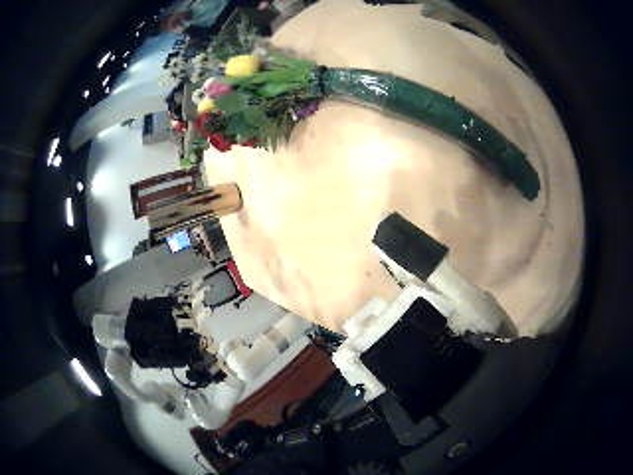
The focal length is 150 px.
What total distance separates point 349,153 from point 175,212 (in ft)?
1.42

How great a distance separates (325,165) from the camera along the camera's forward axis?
0.727 ft

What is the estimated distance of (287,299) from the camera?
468 mm

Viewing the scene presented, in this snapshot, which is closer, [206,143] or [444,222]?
[444,222]

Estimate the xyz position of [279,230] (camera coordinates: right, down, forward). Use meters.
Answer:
(-0.079, -0.008, 0.361)

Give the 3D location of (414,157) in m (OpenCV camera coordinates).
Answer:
(0.118, -0.088, 0.140)

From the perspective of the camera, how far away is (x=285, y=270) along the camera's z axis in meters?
0.41

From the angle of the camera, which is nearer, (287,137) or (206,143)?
(206,143)

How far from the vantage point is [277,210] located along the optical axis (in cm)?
33.9

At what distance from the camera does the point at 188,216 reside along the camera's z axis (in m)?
0.34

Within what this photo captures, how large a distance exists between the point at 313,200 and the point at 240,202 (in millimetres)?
297

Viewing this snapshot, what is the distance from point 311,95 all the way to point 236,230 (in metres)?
0.54

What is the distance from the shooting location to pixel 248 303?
2026mm

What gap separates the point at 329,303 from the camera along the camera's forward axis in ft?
1.08

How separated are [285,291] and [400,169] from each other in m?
0.44

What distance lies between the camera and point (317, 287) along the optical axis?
0.34m

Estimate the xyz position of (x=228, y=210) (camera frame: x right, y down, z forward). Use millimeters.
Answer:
(-260, -71, 427)

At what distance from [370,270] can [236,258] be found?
66.6 cm

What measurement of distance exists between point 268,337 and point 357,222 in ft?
1.50

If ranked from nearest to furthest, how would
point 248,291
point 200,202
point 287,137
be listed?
1. point 287,137
2. point 200,202
3. point 248,291

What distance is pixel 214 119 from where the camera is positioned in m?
0.17

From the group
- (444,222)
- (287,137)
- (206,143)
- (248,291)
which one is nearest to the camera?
(444,222)

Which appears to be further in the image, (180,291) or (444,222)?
(180,291)
